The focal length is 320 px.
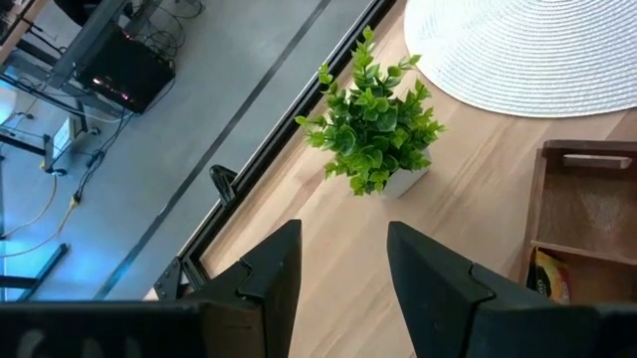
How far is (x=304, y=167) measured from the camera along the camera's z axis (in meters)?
0.456

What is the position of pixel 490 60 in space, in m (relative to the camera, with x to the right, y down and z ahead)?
(0.195, -0.140, 0.369)

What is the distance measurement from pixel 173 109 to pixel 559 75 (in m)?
2.544

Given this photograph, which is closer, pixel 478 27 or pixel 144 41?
pixel 478 27

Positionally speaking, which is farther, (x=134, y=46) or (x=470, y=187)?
(x=134, y=46)

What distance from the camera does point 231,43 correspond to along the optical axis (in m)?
2.367

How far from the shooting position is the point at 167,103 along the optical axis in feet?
8.207

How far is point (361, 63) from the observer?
0.258 m

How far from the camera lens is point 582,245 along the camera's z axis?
26.5cm

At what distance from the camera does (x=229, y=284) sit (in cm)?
6.3

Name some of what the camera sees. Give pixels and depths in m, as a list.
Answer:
- sachet (549,278): 0.219 m

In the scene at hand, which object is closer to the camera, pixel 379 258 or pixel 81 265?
pixel 379 258

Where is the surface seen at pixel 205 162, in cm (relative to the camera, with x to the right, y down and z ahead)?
(-72.6, -12.0, 202.9)

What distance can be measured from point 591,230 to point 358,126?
213mm

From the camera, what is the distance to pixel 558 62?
331 mm

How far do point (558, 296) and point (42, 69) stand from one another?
135.04 inches

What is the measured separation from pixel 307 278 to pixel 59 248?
294.0 centimetres

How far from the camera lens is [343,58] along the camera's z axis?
1.545ft
